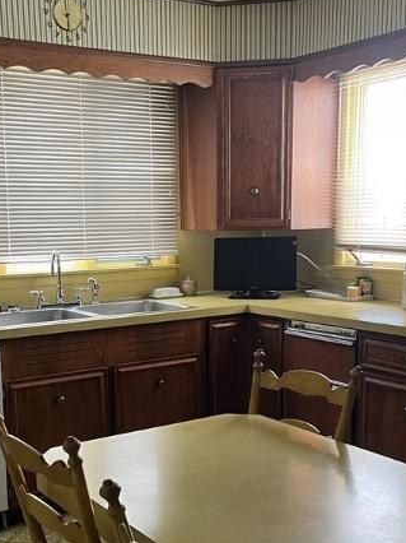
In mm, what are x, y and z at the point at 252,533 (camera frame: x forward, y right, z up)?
(1434, 102, -533)

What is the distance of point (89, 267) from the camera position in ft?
13.7

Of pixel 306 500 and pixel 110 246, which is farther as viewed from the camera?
pixel 110 246

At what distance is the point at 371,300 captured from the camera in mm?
4021

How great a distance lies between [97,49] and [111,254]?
1109 mm

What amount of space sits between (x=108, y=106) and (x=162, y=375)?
1585mm

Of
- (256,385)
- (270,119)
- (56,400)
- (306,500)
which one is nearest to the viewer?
(306,500)

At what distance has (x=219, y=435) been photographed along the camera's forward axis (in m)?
2.10

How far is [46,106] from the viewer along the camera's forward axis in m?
3.97

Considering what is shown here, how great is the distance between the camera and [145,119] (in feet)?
14.3

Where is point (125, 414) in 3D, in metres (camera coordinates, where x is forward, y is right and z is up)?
(3.53, -0.39, -0.71)

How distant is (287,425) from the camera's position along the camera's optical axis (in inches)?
88.6

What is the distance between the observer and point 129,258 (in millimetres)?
4316

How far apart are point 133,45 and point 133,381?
1.79 metres

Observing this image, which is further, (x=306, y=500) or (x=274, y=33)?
(x=274, y=33)

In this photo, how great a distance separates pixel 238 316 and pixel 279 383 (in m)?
1.62

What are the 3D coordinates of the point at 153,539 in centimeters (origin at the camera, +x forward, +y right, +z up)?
(142, -10, -54)

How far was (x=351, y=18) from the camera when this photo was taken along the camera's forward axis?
390 centimetres

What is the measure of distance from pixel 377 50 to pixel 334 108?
1.92 feet

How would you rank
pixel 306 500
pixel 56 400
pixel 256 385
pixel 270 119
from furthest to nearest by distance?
pixel 270 119 > pixel 56 400 > pixel 256 385 > pixel 306 500

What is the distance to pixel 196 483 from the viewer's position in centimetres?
171

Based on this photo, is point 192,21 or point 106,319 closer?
point 106,319

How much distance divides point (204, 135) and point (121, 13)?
2.64 ft
